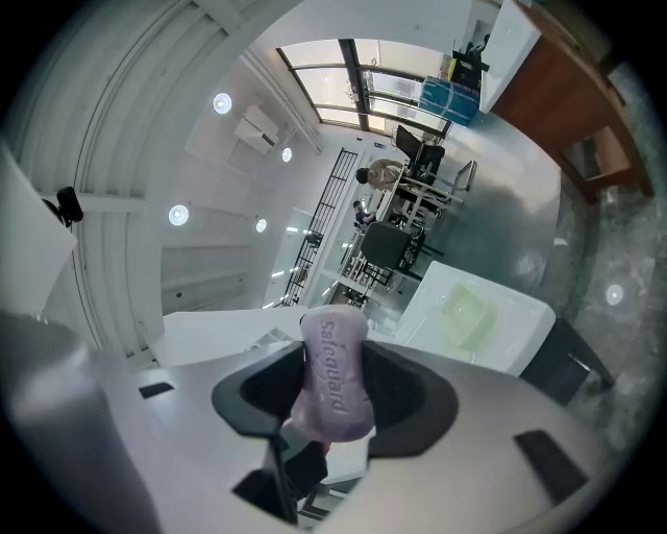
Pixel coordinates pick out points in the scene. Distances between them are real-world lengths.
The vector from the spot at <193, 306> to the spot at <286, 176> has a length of 6.32 m.
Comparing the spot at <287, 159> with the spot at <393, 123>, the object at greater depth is the spot at <287, 159>.
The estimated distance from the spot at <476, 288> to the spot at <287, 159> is 6.45 m.
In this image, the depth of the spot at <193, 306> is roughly 4.65 m.
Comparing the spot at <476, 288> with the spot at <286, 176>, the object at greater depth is the spot at <286, 176>.
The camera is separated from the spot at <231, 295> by 6.40 m.
